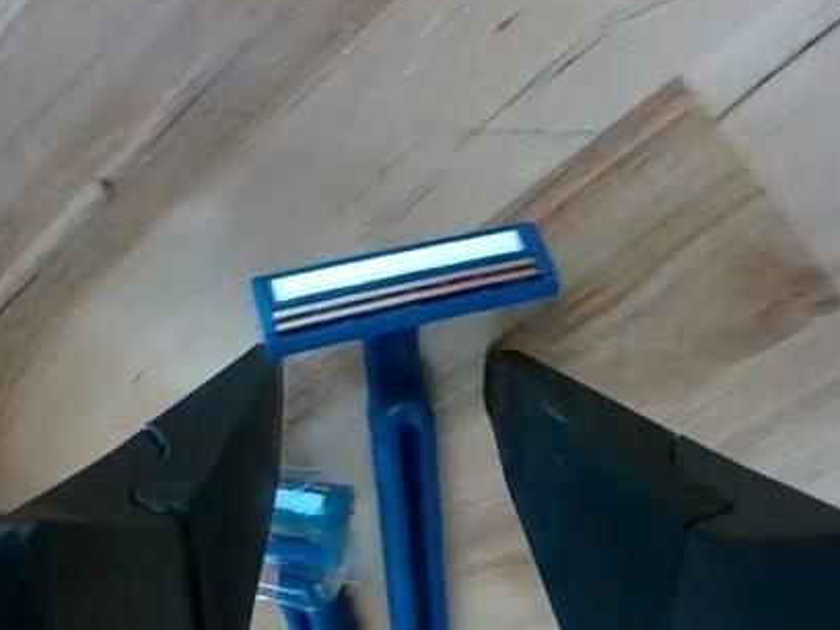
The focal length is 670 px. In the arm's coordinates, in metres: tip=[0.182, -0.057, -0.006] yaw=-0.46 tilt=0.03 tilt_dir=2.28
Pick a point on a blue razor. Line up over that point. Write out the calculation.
Blue razor: pixel (365, 299)
Where the gripper would land: (386, 374)
Offset right in the image ≈ -0.003 m
Offset up in the image ≈ 0.017 m
Image right, in the arm's axes = (cos(yaw), sin(yaw)) = (cos(-0.46), sin(-0.46)) = (0.896, -0.444)
Image up, in the arm's axes = (-sin(yaw), cos(yaw)) = (0.444, 0.896)
Move = offset right * image right + offset up * image up = -0.003 * (0.896, -0.444) + 0.017 * (0.444, 0.896) = (0.005, 0.017) m
New position = tip + move = (0.182, -0.057) + (0.005, 0.017) = (0.187, -0.040) m
Distance to move = sqrt(0.005^2 + 0.017^2) = 0.018 m
Lined up already (within 0.02 m)? 0.018 < 0.02, so yes
